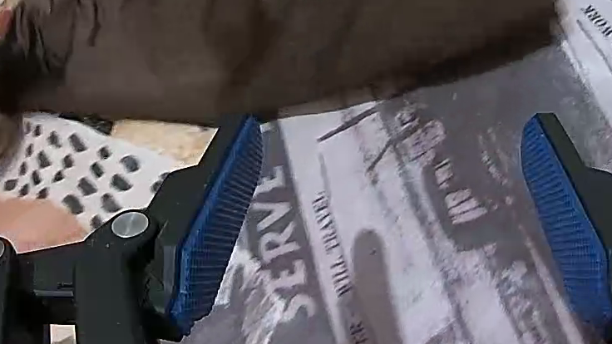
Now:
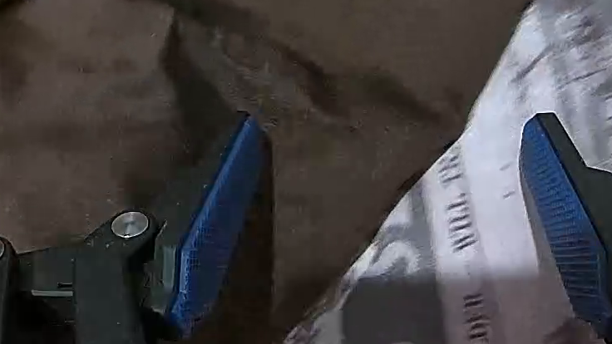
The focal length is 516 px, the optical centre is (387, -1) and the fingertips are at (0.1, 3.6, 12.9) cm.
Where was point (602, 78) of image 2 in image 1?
[432, 154]
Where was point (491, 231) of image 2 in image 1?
[361, 278]
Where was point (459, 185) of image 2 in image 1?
[337, 248]
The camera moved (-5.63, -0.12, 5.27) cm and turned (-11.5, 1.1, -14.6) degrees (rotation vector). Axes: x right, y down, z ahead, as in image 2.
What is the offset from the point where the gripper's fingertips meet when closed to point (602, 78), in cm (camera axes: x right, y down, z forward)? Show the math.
In image 1: (432, 154)
Lens distortion: too large to triangulate
Estimated depth ≈ 13.0 cm
Right of the camera ≈ 5.8 cm
Down from the camera ≈ 2.1 cm
Offset = (right, down, depth) - fingertips = (5.8, 2.1, 13.0) - (0.1, 3.6, 12.9) = (5.7, -1.5, 0.1) cm
Between the fingers? no
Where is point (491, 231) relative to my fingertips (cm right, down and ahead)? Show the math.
In image 1: (361, 278)
Lens distortion: too large to triangulate
Estimated depth ≈ 11.7 cm
Right of the camera ≈ 2.6 cm
Down from the camera ≈ 5.8 cm
Offset = (right, down, depth) - fingertips = (2.6, 5.8, 11.7) - (0.1, 3.6, 12.9) = (2.5, 2.2, -1.2) cm
Between the fingers? maybe
